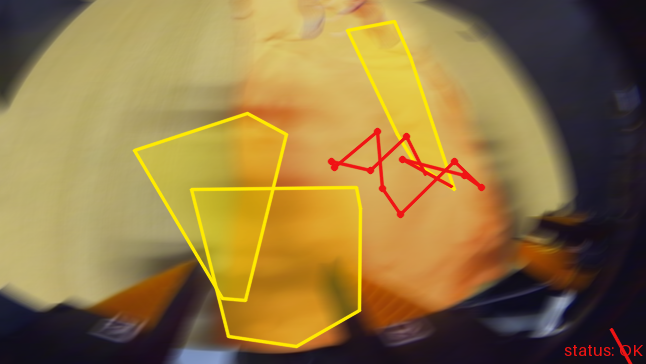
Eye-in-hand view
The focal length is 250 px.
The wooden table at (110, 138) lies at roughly 0.16 m from the camera.
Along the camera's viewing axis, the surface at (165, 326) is 0.07 m out.
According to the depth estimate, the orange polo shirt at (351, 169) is 0.22 m from the camera.
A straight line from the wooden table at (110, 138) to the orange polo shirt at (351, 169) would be 0.23 m long.
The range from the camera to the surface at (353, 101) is 0.25 m.
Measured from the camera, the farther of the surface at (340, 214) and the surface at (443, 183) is the surface at (443, 183).
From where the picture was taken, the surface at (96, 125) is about 0.16 m away.
